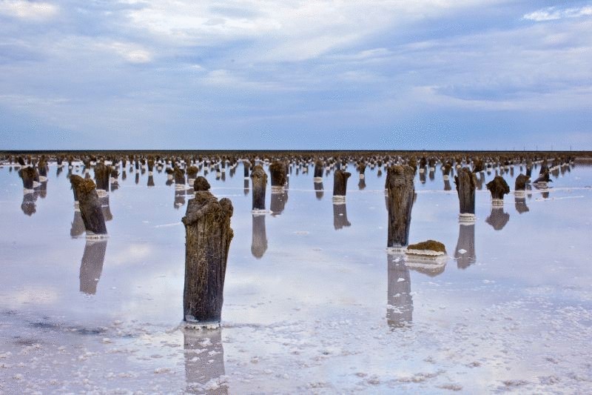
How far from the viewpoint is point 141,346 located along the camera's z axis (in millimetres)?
6941

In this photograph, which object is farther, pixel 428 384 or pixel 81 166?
pixel 81 166

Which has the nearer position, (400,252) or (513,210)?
(400,252)

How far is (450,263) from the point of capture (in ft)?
38.5

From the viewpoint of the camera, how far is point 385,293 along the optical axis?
30.7 ft

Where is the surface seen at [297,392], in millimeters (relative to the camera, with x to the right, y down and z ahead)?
(15, 1537, 5719)

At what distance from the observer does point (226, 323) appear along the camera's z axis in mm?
7820

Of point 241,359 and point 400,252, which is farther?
point 400,252

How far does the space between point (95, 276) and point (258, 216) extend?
349 inches

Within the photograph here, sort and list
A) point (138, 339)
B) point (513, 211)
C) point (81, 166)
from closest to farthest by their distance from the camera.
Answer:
1. point (138, 339)
2. point (513, 211)
3. point (81, 166)

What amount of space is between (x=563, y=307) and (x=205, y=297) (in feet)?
13.9

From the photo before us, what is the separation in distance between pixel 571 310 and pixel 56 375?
5714 millimetres

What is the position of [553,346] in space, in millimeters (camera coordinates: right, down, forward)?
(2459, 1418, 6906)

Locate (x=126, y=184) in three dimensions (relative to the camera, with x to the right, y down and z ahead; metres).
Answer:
(-7.98, -0.59, 34.19)

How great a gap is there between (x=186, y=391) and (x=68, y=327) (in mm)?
2427

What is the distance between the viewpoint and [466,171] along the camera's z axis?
17953mm

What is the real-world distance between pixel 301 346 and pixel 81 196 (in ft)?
26.8

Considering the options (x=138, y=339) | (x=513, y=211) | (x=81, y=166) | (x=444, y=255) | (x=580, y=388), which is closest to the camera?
(x=580, y=388)

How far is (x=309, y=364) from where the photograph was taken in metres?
6.36

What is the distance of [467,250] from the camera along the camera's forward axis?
13.2 m

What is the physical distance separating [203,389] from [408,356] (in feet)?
6.38

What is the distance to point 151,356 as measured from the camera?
6.61m

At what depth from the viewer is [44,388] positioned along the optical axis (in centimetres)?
576
